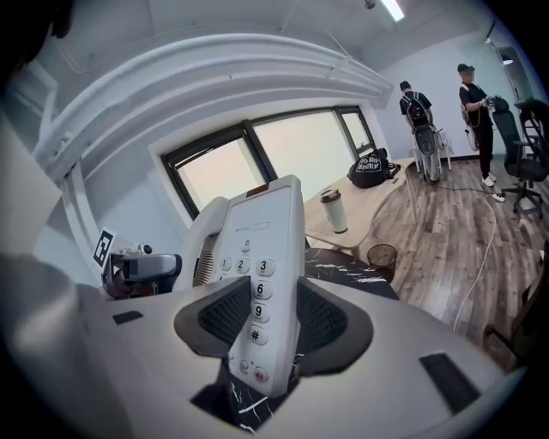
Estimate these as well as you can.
Can you tell how far pixel 332,209 is from the camera (inches)? Answer in JSON. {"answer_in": 19.7}
Pick the nearer of pixel 259,159 and pixel 298,229. Answer in JSON. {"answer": "pixel 298,229"}
Quick one: depth of pixel 391,205 (inches)? Answer in JSON. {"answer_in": 65.2}
Could you figure out which of pixel 296,274 and pixel 206,291 is farther away? Answer in JSON. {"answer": "pixel 296,274"}
